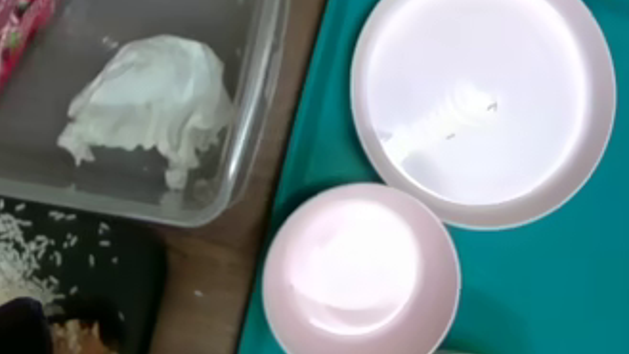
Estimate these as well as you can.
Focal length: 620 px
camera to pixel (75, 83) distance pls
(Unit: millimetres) approximately 404 mm
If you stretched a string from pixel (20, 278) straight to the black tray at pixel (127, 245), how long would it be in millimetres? approximately 67 mm
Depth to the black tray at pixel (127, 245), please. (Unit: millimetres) approximately 414 mm
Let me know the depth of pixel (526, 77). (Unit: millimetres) approximately 429 mm
